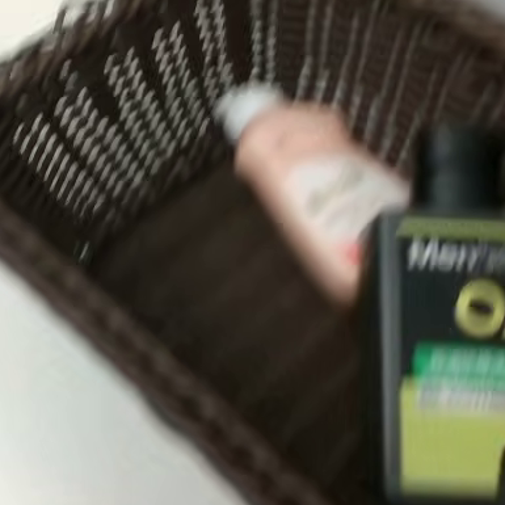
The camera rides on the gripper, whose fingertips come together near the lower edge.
Operator: would 300 millimetres of forward travel leave the gripper short of the bottle at (480, 273)
Reply YES or NO.
Robot: NO
Operator: From the gripper's perspective, how far above or below its aim is the dark basket at (358, 40)? (Unit: mm) Roughly is fine.
Robot: 43 millimetres up
Operator: How far in front of the end effector tip, along its axis, is the dark basket at (358, 40)? (Unit: mm) Roughly is fine.
Robot: 256 millimetres
Operator: For alignment with the bottle at (480, 273), what lateral step should the arm take? (Unit: mm) Roughly is fine.
Robot: 91 millimetres to the right
Operator: Lateral offset direction of the dark basket at (358, 40) relative to the TCP: left or right?
Robot: right
